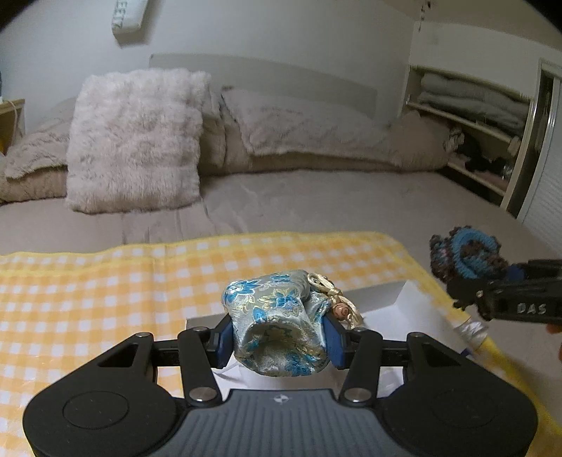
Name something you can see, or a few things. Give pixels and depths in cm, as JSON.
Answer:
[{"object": "yellow checked cloth", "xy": [105, 292], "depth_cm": 32.2}, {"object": "blue brocade pouch", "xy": [278, 323], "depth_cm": 12.1}]

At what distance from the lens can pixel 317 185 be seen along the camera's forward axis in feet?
2.52

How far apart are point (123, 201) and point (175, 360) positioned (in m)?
0.53

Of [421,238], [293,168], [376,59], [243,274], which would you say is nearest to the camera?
[243,274]

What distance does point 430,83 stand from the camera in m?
1.07

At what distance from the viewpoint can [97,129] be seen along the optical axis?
43.4 cm

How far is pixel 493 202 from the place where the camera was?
961 mm

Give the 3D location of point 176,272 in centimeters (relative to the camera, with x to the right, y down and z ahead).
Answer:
(-16.1, 2.4, 38.5)

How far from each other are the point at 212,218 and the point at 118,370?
490mm

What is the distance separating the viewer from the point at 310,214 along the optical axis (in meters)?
0.61

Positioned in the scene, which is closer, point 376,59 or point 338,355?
point 338,355

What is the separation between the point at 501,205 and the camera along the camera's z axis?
0.91m

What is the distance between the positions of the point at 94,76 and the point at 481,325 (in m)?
1.01

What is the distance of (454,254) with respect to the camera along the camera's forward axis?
18.9 centimetres

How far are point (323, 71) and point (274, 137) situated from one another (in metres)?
0.62

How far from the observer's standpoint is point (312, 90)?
1057mm

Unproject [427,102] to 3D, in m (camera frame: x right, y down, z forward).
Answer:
(0.877, -0.918, 1.180)

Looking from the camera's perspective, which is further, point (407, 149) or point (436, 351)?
point (407, 149)
